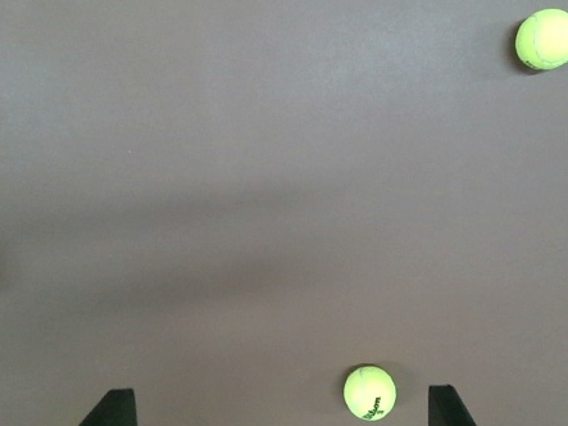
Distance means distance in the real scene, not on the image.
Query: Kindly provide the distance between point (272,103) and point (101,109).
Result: roughly 21.3 cm
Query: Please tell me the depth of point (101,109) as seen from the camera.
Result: Roughly 63.2 cm.
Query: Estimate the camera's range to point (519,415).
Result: 67.3 cm, roughly.
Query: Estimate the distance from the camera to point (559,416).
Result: 66.9 cm.
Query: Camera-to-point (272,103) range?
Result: Roughly 61.3 cm from the viewpoint.
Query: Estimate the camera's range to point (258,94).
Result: Roughly 61.2 cm from the viewpoint.
